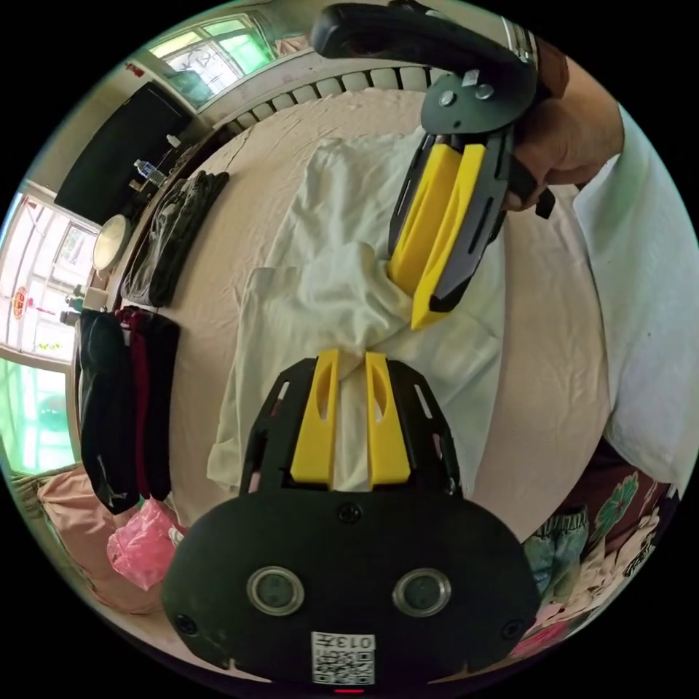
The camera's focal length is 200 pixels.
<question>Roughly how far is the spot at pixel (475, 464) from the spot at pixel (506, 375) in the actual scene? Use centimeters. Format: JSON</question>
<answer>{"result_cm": 8.8}</answer>
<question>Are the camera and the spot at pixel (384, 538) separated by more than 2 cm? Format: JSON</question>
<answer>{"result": true}</answer>
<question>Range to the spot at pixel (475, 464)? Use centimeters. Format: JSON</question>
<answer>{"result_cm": 15.3}</answer>
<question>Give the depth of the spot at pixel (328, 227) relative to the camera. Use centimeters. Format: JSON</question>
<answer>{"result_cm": 22.7}</answer>
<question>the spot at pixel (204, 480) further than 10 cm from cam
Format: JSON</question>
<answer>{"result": true}</answer>
